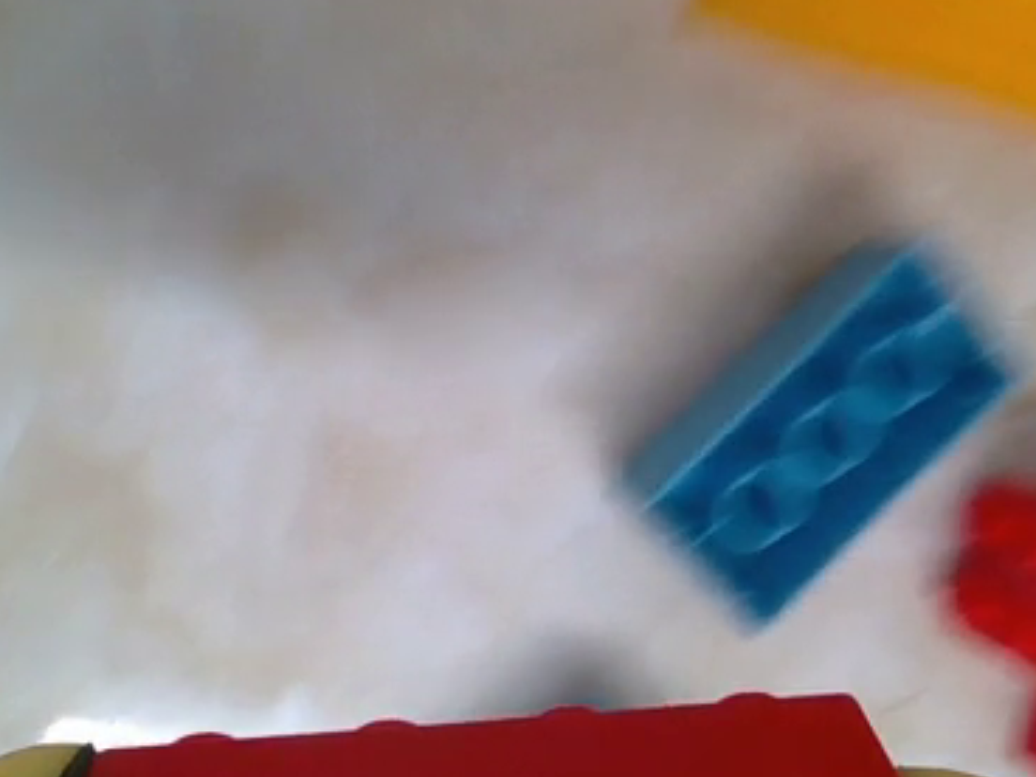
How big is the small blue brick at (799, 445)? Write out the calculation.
Real size: about 6.1 cm
Edge pixels: (691, 549), (954, 298)
Apparent size = sqrt((954 - 691)^2 + (549 - 298)^2) = 364 px
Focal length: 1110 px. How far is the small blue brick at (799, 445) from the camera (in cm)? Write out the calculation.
Distance = focal length * real size / apparent size = 1110 * 6.1 / 364 = 18.6 cm
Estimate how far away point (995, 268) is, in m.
0.207
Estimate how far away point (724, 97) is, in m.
0.194
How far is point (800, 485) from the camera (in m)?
0.184
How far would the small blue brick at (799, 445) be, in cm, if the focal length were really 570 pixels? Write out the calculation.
Distance = focal length * real size / apparent size = 570 * 6.1 / 364 = 9.6 cm
